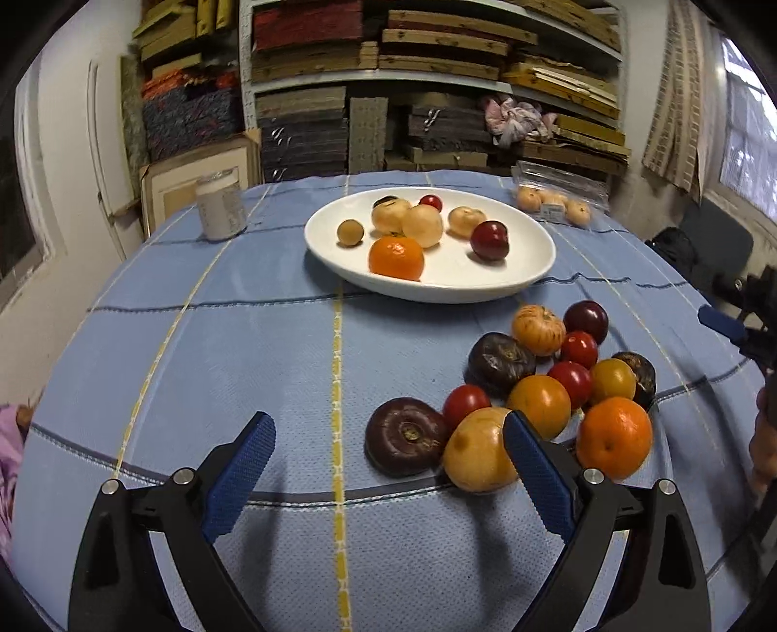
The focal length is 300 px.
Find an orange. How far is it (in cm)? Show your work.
Position in the image: (397, 257)
Endpoints: (369, 252), (424, 261)
Size in pixels = √((424 - 369)² + (261 - 252)²) = 56 px
Actual size ≈ 4.4 cm
Depth = focal length · actual size / size in pixels = 300 · 4.4 / 56 = 23.6 cm
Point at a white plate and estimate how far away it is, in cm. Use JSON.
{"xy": [443, 268], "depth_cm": 27.7}
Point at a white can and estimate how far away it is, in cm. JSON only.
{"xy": [222, 211], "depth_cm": 32.5}
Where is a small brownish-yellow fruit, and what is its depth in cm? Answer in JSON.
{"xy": [476, 462], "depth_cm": 11.8}
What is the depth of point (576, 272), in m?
0.292
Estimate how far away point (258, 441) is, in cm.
9.4
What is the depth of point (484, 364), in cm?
17.2
